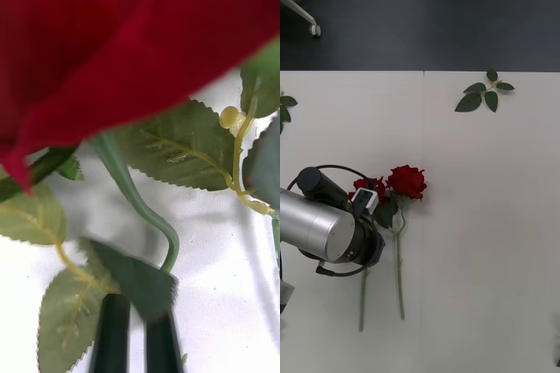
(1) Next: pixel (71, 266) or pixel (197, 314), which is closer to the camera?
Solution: Pixel (71, 266).
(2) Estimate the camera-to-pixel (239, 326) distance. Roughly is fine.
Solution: Depth: 128 mm.
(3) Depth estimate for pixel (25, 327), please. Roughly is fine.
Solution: Roughly 103 mm.
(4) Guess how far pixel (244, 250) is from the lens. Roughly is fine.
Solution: 112 mm from the camera.
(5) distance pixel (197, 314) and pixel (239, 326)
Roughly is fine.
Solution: 29 mm
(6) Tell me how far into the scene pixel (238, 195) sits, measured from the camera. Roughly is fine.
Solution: I'd say 100 mm.
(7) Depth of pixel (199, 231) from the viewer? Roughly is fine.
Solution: I'd estimate 105 mm.
